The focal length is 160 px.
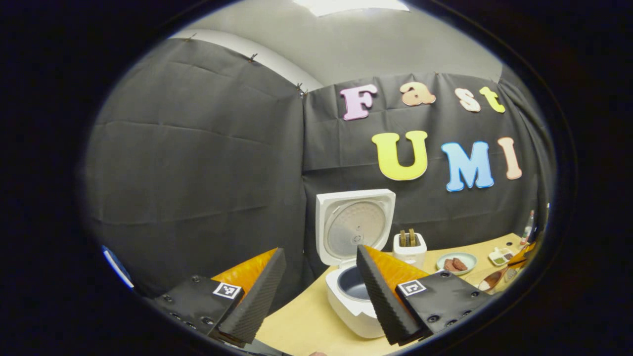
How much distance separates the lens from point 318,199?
39.8 cm

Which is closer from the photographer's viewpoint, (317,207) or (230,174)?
(317,207)

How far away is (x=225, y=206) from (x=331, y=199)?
54.4 centimetres

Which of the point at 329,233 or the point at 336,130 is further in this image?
the point at 336,130

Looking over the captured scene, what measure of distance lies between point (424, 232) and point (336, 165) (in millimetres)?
758

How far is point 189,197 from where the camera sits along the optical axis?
0.490 metres

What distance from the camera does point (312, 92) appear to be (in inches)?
51.30

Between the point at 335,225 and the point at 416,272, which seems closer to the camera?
the point at 416,272

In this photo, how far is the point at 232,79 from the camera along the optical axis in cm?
67.0

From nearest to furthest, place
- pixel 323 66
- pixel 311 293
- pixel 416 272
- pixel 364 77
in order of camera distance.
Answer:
pixel 416 272
pixel 311 293
pixel 364 77
pixel 323 66

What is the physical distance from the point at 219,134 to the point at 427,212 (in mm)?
1210

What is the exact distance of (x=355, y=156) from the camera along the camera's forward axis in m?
1.005

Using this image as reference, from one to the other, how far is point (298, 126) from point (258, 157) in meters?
0.548

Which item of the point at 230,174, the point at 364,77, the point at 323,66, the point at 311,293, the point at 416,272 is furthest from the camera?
the point at 323,66

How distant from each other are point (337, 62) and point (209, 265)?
3375mm

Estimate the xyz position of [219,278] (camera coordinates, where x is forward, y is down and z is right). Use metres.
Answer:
(0.073, 0.078, -0.069)

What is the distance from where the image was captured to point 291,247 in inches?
38.11

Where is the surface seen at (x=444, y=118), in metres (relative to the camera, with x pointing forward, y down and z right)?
(0.685, -0.433, 0.794)

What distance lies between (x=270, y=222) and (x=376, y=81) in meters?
1.389

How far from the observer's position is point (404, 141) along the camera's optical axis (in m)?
0.842

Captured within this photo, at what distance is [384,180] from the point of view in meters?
0.888

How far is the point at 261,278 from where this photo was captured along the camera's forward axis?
8.5 centimetres

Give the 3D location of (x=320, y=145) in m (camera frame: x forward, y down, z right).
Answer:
(1.164, -0.294, 0.019)
